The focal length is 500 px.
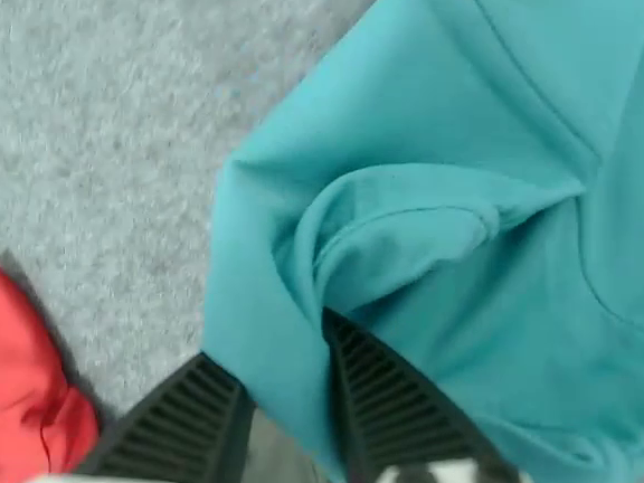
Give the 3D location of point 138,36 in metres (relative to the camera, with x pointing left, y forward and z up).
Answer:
(0.088, 0.240, 0.098)

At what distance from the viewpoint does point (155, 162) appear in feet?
0.793

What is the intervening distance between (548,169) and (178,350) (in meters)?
0.182

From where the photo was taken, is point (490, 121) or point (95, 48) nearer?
point (490, 121)

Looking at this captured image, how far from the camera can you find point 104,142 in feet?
0.820

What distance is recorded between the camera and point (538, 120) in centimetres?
14.5

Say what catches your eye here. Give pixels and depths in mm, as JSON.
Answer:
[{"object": "teal shirt", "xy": [457, 140], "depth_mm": 147}]

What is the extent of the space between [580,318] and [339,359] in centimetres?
9.2

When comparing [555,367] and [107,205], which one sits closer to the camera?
[555,367]

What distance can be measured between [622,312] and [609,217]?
30mm

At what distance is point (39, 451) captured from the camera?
0.237m

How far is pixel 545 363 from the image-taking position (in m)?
0.162

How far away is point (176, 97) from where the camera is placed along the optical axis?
0.774ft

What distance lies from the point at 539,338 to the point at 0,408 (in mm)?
250

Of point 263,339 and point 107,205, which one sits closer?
point 263,339

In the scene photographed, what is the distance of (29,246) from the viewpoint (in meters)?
0.269

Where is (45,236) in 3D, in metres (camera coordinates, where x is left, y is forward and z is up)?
(0.147, 0.265, 0.003)

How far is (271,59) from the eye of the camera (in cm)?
22.2
